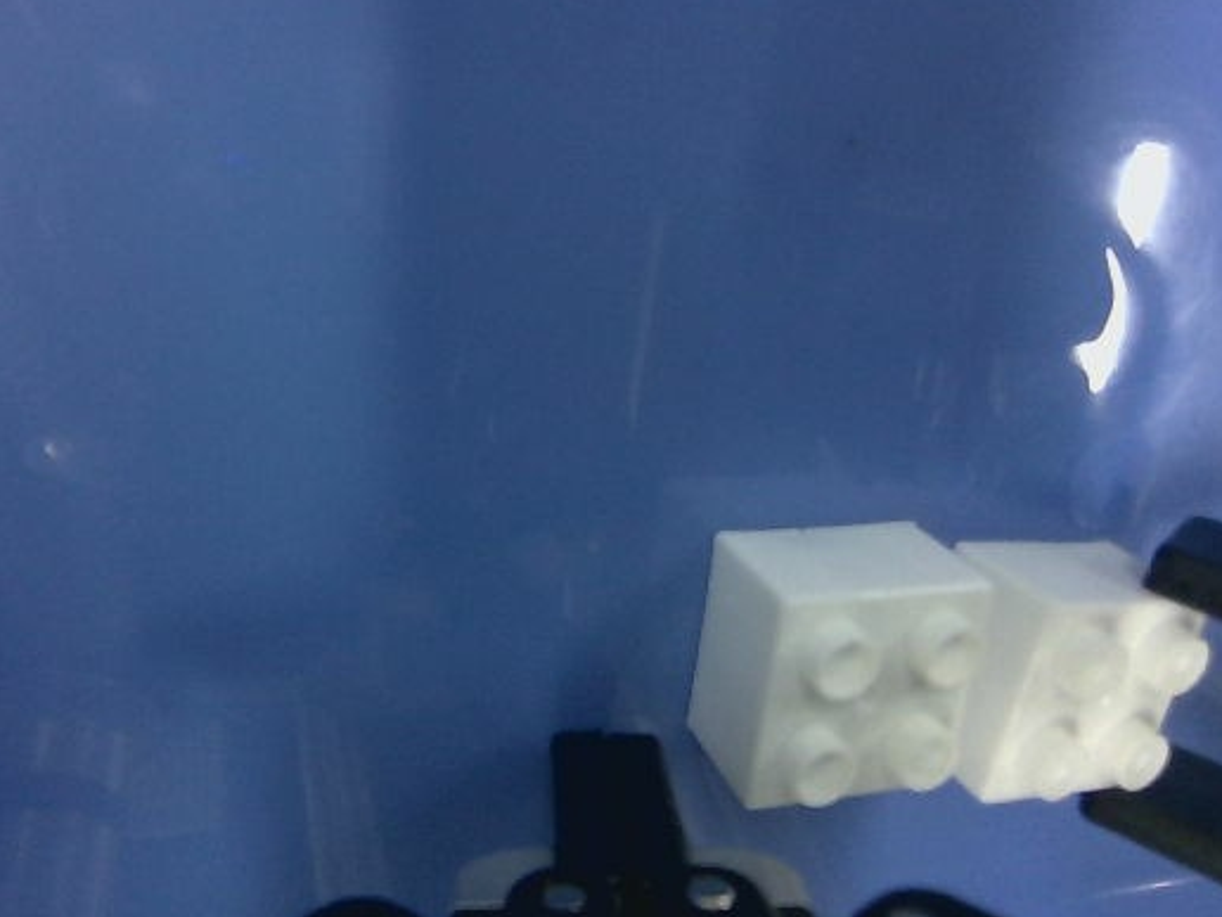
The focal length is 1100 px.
Q: Estimate how far from the lens the block seen at 839,631 is. A rough figure will do. Use a full sentence.
A: Looking through the camera, the block seen at 839,631 is about 5 in away.
Q: With the gripper opened to 0.7 in, will the block seen at 839,631 fit between the fingers?
A: No
